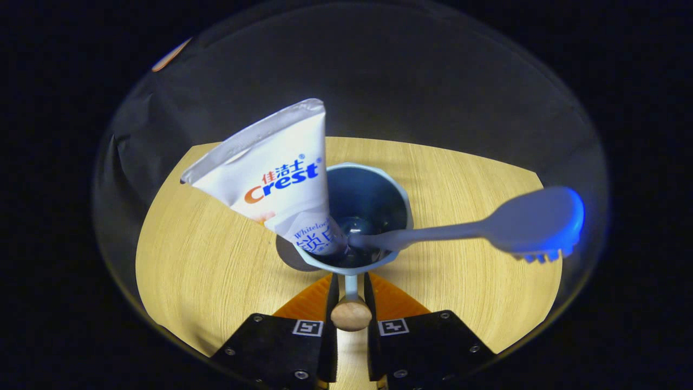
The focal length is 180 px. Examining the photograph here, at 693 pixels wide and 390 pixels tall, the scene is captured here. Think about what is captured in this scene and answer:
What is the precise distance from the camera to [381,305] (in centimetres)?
8.6

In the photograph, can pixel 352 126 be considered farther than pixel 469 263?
Yes

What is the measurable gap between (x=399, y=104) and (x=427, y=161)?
4.86 inches

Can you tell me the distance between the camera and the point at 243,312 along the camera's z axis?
0.147 meters

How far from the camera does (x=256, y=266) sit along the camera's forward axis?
183mm

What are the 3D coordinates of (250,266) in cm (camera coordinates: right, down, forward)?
(-12.5, 9.9, 18.3)

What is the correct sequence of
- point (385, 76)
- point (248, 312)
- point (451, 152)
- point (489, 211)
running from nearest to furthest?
point (248, 312) → point (385, 76) → point (489, 211) → point (451, 152)

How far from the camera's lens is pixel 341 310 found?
0.253ft

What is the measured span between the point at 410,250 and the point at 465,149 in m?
0.273

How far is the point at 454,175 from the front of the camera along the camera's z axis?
0.860 ft

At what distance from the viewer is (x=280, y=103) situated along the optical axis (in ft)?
0.812

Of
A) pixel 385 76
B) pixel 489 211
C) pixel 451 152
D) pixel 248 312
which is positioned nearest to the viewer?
pixel 248 312

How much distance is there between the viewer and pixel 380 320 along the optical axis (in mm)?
69

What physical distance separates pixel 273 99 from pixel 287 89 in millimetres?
41

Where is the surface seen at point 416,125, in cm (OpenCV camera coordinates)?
(12.1, -14.9, 26.4)

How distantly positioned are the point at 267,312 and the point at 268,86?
37.3cm

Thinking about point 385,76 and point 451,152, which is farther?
point 451,152

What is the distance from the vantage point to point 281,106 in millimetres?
255

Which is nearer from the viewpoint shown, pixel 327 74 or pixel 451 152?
pixel 327 74

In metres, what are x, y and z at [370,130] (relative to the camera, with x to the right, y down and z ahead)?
(0.042, -0.145, 0.299)

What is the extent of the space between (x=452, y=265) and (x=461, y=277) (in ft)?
0.084

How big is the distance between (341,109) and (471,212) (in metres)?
0.287

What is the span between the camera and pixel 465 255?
18.7 cm
